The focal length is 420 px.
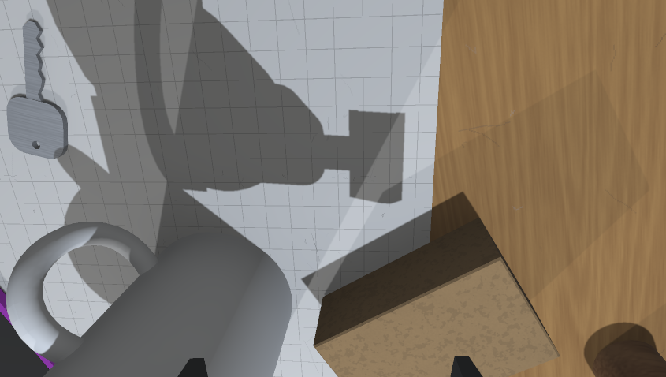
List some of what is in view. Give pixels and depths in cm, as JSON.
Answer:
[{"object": "key", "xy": [32, 108], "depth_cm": 19.3}, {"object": "box", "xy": [434, 315], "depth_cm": 17.1}, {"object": "mug", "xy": [161, 310], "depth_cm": 15.3}]

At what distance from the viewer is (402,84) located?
176 millimetres

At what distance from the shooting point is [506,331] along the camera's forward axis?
170 mm

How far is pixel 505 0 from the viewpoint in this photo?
6.37 inches

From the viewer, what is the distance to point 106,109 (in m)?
0.19

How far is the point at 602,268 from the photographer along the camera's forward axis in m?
0.20

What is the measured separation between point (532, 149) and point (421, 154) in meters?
0.05

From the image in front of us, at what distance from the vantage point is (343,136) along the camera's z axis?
0.612 feet

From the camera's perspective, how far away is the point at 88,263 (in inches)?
8.85

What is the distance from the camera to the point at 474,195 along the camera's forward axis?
19.1cm

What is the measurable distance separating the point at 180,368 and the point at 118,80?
0.13 meters

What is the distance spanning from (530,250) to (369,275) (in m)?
0.08

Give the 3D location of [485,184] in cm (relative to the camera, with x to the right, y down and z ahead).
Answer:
(6.8, -0.2, 18.9)

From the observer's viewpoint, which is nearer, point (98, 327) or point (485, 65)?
point (98, 327)

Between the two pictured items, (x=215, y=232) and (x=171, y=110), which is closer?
(x=171, y=110)

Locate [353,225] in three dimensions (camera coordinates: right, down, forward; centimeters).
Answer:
(1.0, 1.8, 20.2)

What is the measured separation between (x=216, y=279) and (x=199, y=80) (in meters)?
0.09

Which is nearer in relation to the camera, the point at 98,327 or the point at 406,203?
the point at 98,327
